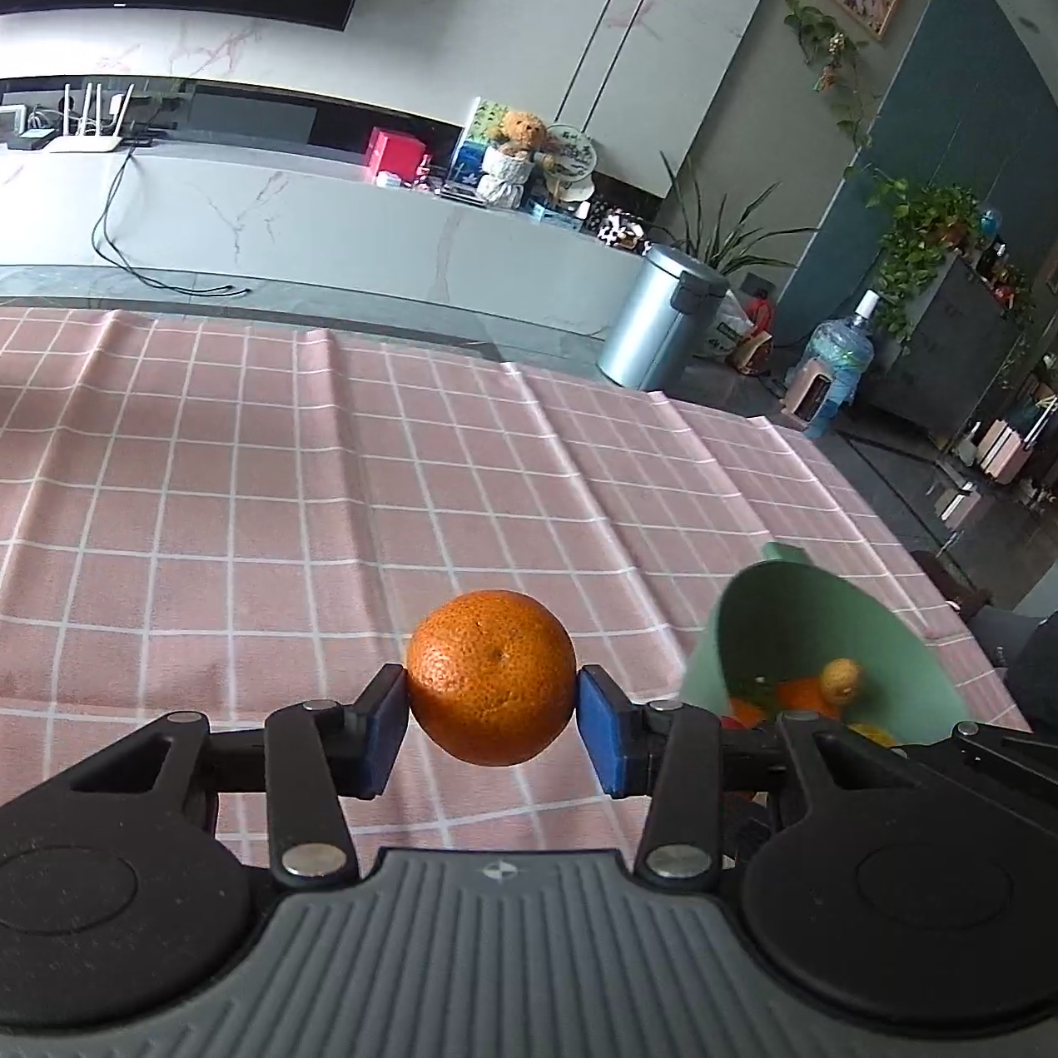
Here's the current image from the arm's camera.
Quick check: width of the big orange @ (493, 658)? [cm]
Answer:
Around 3.8cm across.
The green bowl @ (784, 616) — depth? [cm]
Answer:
31.6cm or so.
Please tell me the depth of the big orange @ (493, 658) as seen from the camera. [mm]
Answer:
It's 135mm away.
